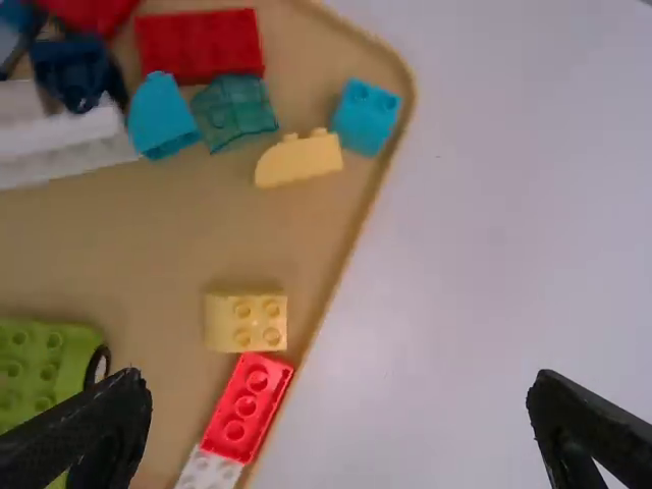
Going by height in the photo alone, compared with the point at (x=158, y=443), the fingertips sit higher.
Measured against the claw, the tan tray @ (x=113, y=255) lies left.
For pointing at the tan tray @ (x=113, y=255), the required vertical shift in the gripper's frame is down.
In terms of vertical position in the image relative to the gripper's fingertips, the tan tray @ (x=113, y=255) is further up.
